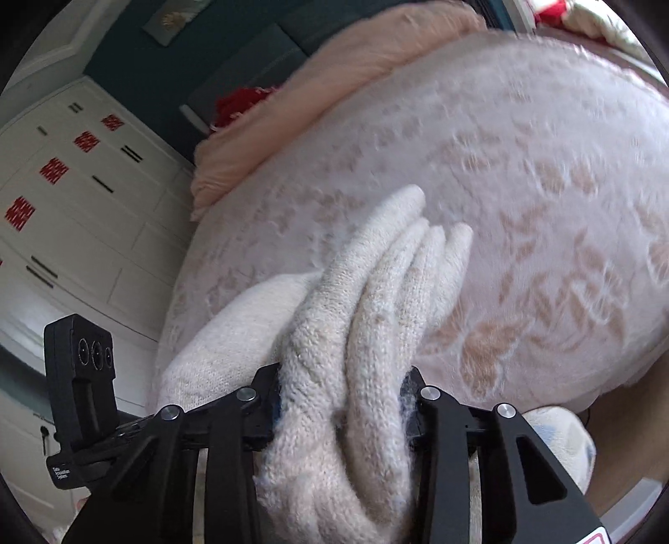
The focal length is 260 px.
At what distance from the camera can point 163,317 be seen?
1.321 m

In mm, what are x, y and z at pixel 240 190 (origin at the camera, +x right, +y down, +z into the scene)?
(-385, -366, 944)

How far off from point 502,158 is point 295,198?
18.34 inches

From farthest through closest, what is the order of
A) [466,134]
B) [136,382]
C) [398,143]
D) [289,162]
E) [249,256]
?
[136,382], [289,162], [249,256], [398,143], [466,134]

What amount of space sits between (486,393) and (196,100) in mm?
2255

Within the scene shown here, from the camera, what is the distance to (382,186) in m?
0.430

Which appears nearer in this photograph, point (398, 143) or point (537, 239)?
point (537, 239)

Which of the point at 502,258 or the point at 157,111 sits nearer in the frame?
the point at 502,258

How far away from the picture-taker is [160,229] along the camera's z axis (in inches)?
58.99

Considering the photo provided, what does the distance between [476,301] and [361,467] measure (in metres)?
0.228

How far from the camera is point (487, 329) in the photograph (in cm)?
22.4

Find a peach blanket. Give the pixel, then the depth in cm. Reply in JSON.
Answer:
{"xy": [356, 84], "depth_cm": 83.3}

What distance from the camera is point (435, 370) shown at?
0.235 meters

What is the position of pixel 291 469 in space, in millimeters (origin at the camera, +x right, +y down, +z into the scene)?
(-15, 64, 69)

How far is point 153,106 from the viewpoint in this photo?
1.361 metres

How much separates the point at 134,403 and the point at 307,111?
1597 millimetres

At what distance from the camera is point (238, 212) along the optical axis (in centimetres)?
81.1

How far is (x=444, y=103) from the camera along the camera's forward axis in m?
0.466
